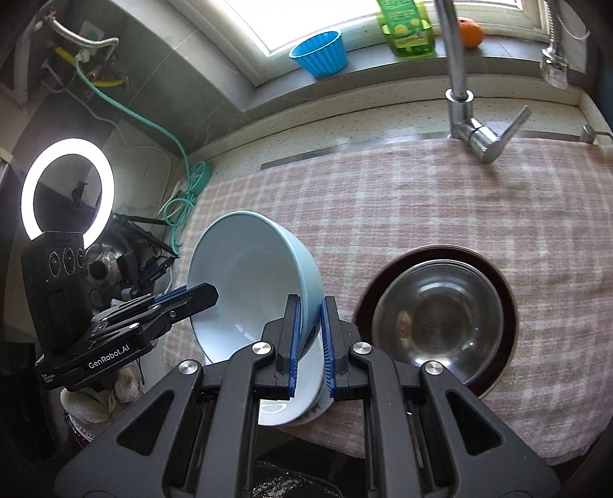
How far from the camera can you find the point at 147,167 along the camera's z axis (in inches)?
23.87

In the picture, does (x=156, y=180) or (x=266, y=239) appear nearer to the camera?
(x=266, y=239)

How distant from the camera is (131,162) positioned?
555mm

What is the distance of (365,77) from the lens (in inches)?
14.00

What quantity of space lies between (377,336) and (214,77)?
1.880 ft

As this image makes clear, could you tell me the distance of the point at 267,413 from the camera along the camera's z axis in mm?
218

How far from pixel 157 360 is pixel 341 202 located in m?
0.602

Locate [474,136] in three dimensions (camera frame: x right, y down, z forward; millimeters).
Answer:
(206, -130, 216)

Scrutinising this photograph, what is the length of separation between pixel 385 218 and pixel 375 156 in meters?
0.110

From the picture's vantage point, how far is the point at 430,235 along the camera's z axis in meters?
0.250

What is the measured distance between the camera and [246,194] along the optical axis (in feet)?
1.469

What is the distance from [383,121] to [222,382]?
454 mm

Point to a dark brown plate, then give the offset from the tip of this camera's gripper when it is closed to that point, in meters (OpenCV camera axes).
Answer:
(499, 278), offset (0.151, -0.008, 0.011)

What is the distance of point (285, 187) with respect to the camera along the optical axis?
0.398 meters

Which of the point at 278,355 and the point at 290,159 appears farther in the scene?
the point at 290,159

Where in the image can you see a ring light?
[67, 192]

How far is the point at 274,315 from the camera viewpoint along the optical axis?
0.554 feet

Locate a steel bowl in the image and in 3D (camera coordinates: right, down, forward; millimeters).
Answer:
(437,322), at (114, 70, 177)

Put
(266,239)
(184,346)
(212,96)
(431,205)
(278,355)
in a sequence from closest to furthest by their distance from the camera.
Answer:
(278,355) → (266,239) → (431,205) → (184,346) → (212,96)

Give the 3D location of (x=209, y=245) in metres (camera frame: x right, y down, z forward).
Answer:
(-0.073, 0.003, 0.167)
